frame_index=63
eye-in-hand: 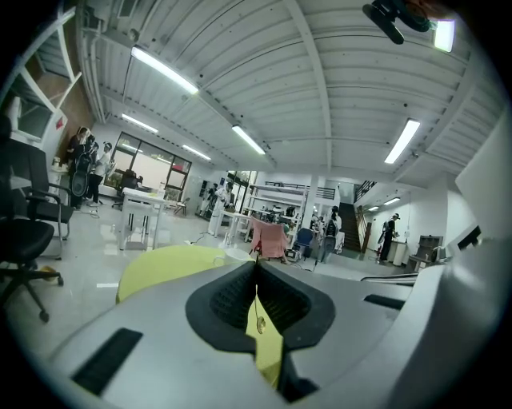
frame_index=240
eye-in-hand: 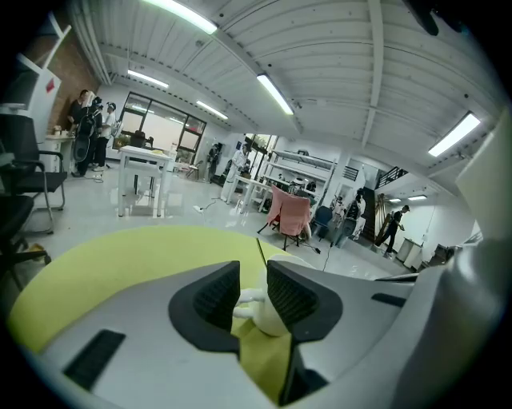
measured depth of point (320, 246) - 2.5 m
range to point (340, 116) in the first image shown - 1.8 m
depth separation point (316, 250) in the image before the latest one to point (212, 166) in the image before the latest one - 1.9 m
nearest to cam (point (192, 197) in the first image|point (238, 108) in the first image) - point (238, 108) in the first image
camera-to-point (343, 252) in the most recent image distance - 2.5 m
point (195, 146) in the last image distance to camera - 4.5 m
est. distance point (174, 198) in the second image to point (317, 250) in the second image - 3.1 m
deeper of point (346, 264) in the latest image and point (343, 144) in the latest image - point (343, 144) in the latest image
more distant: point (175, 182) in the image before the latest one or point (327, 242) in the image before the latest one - point (175, 182) in the image before the latest one
